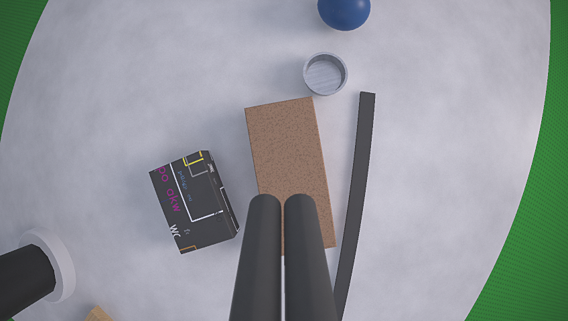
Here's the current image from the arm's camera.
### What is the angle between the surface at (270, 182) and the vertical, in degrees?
Approximately 90 degrees.

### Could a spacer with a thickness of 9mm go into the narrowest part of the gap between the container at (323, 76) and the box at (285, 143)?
No.

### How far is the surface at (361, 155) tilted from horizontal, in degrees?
Approximately 0 degrees.

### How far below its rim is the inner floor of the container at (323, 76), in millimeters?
Approximately 12mm.

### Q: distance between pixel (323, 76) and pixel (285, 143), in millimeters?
Approximately 66mm.

